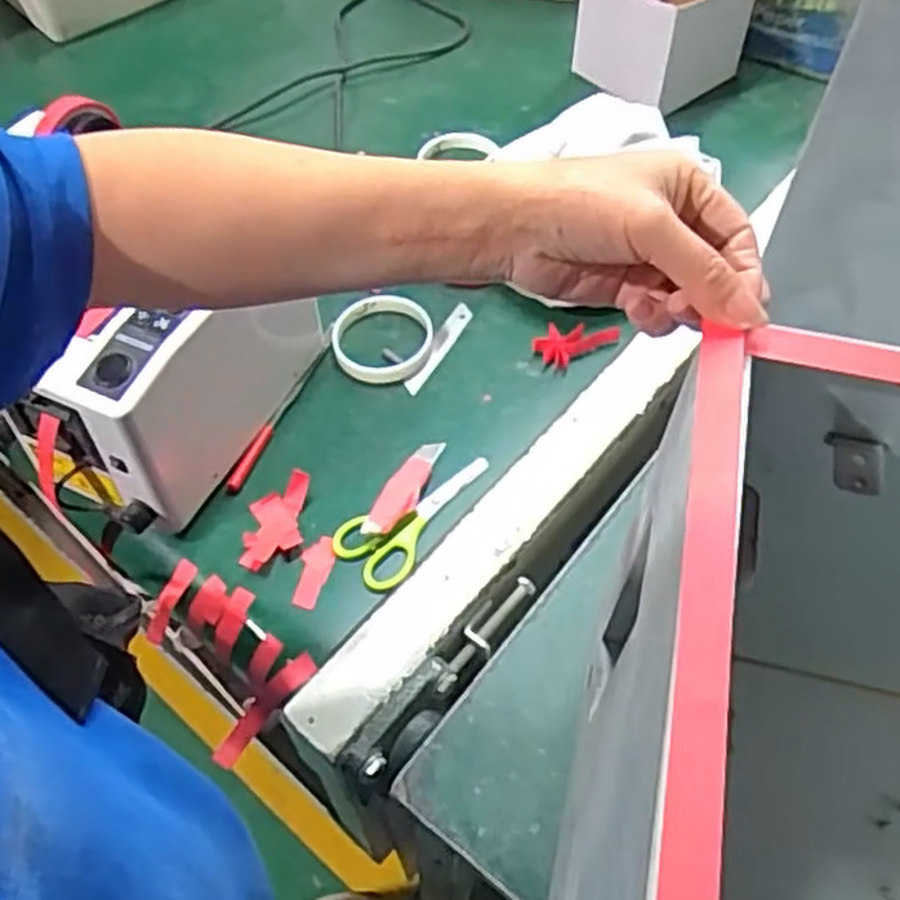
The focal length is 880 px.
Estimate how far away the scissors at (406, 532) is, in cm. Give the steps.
Opposite edges: (331, 543), (488, 467)
True size parallel to the image plane ~ 12.7 cm
Size in pixels = sqrt((488 - 331)**2 + (543 - 467)**2) = 174 px
Depth = focal length * true size / size in pixels = 880 * 12.7 / 174 = 64.2 cm
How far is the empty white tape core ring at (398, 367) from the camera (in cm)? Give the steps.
Opposite edges: (329, 338), (434, 338)
True size parallel to the image plane ~ 8.8 cm
Size in pixels = 434 - 329 = 105 px
Depth = focal length * true size / size in pixels = 880 * 8.8 / 105 = 73.8 cm
